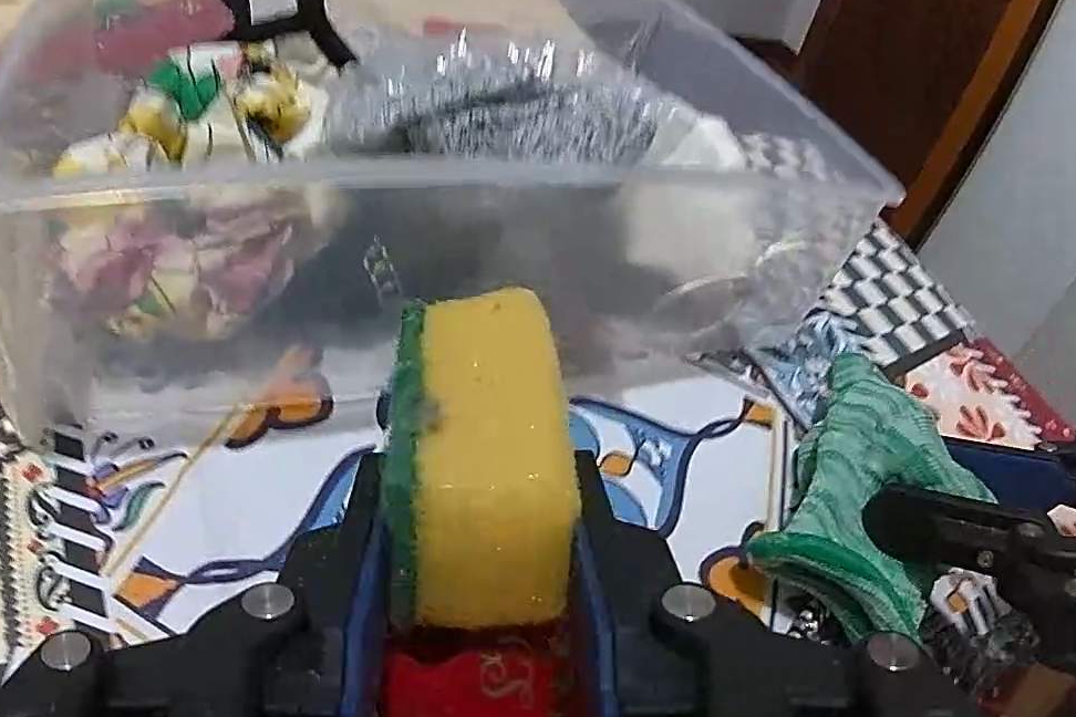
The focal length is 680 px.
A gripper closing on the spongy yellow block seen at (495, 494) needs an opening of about 24 millimeters.
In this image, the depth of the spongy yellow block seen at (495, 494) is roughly 95 millimeters.
